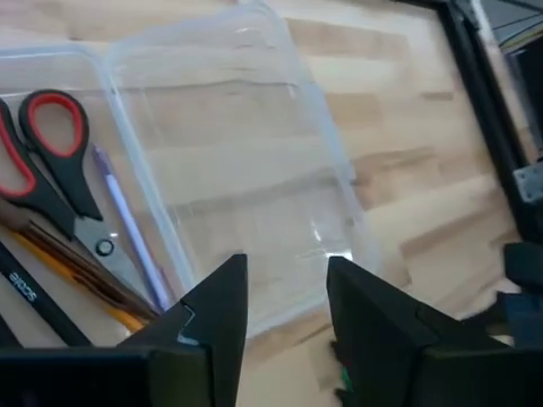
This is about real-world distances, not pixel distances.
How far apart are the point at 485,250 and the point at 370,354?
49.2 centimetres

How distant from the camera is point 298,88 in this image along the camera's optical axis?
371 mm

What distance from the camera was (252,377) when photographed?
0.873 feet

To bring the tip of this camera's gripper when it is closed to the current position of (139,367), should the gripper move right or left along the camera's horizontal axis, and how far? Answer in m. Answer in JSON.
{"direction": "left", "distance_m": 0.018}

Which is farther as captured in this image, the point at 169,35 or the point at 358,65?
the point at 358,65

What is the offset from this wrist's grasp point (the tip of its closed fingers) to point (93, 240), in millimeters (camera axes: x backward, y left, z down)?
(-116, 118, 3)

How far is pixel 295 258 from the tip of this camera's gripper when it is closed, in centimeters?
20.8

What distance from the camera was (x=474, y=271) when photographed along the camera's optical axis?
0.46m

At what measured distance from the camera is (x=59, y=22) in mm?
253

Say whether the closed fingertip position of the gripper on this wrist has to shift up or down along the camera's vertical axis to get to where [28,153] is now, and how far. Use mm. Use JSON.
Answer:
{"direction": "up", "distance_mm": 52}

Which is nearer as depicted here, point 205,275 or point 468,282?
point 205,275

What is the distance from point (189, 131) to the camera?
28.9 cm

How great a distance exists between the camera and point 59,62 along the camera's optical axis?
0.25 m

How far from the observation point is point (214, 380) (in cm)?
6.1

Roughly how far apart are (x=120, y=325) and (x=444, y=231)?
1.244 feet

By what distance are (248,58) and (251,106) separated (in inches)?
2.00

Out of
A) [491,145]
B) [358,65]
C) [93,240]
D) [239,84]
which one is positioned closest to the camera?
[93,240]

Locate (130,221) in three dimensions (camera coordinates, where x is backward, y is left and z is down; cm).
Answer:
(-24.6, 9.7, 1.2)

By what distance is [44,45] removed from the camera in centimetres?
24.3

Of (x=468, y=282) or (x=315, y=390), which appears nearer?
(x=315, y=390)

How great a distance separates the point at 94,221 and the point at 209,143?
111mm

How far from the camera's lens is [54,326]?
0.659ft

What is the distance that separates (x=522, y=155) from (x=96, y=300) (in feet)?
2.07

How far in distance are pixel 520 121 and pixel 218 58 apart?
22.63 inches

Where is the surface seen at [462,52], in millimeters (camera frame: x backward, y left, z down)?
(-582, -296, -235)

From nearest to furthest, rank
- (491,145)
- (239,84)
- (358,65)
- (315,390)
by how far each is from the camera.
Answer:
(315,390) < (239,84) < (358,65) < (491,145)

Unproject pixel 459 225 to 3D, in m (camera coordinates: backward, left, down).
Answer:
(-0.472, -0.238, 0.028)
